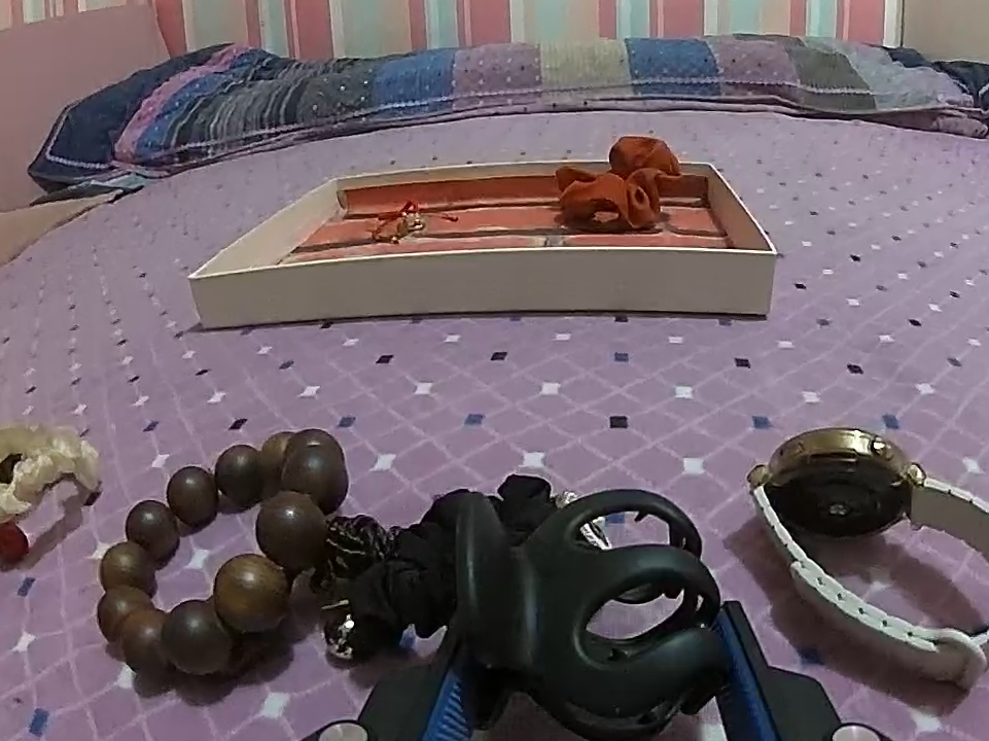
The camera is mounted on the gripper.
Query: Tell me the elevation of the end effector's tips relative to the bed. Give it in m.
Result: approx. 0.024 m
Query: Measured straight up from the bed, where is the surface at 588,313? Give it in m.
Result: approx. 0.000 m
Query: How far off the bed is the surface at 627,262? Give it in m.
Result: approx. 0.023 m
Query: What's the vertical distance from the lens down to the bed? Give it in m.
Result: approx. 0.133 m
